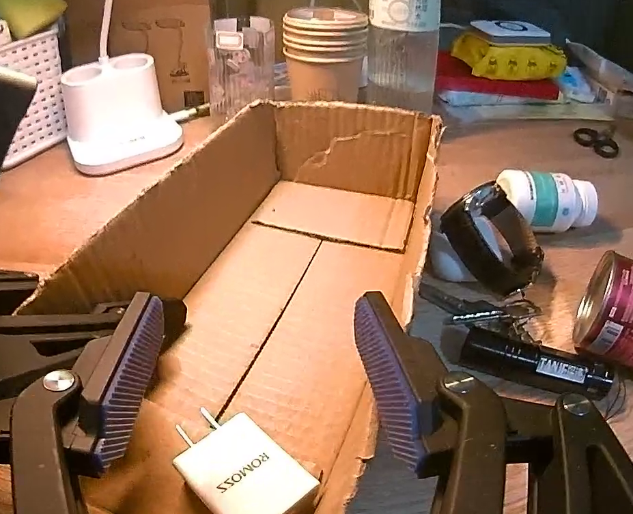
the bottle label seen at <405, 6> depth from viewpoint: 11.2 inches.
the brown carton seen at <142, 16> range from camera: 13.0 inches.
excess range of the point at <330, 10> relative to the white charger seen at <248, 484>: 8.0 inches.
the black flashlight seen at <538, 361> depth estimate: 7.2 inches.
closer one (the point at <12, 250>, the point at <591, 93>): The point at <12, 250>.
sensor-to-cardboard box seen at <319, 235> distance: 10.7 inches.
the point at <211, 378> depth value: 7.5 inches.
